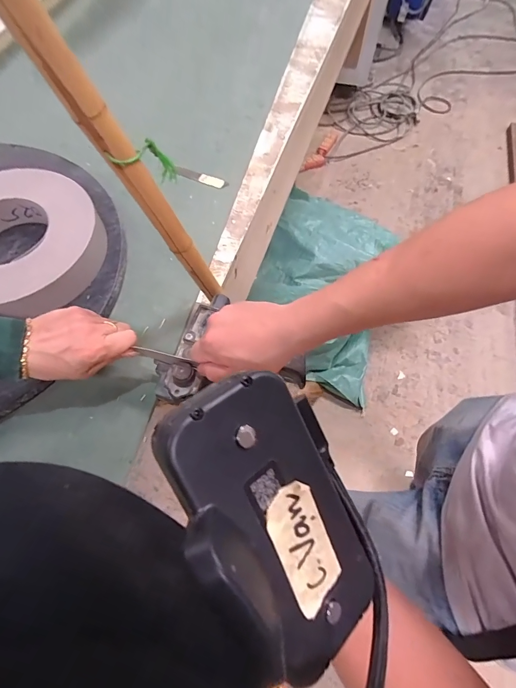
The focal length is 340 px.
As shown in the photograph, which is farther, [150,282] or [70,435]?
[150,282]

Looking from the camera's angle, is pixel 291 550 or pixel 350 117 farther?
pixel 350 117

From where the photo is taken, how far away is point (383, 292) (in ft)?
0.902

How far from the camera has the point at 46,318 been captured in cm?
35.1

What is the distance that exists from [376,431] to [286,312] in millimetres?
982

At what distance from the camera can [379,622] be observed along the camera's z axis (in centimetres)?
12.9

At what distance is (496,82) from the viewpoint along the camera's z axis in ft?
6.833

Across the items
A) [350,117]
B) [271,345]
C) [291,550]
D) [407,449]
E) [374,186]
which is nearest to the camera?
[291,550]

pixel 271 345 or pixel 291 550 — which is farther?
pixel 271 345

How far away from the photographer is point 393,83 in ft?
6.658

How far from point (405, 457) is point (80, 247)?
43.39 inches

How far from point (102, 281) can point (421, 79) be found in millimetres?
2477

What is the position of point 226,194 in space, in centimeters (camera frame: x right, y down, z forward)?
(-5.1, -24.6, 56.6)

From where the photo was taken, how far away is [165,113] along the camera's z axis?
0.624 meters

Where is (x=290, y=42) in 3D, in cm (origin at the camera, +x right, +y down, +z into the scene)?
(7.4, -69.9, 79.5)

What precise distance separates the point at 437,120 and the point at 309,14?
149.2 cm

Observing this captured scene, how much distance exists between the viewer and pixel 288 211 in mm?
1198

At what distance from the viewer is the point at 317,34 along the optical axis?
78.0 centimetres

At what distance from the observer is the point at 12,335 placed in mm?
336

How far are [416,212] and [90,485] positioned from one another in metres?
1.855

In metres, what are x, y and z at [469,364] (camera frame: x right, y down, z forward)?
(0.790, 0.078, 1.285)

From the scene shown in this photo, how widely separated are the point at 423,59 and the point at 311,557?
2.941 m

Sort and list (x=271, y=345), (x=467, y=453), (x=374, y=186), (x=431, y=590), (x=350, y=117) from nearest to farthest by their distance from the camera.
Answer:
(x=271, y=345) < (x=431, y=590) < (x=467, y=453) < (x=374, y=186) < (x=350, y=117)
